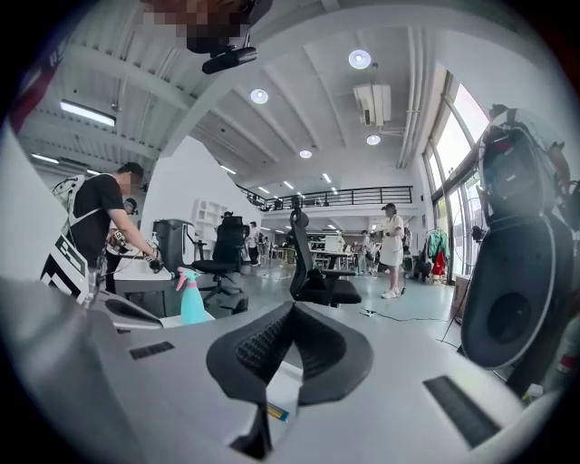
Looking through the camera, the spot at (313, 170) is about 666 centimeters away.
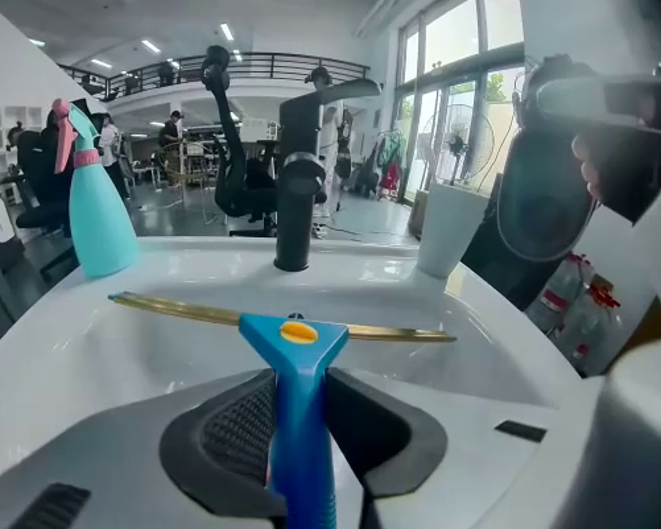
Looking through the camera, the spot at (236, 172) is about 80 centimeters away.
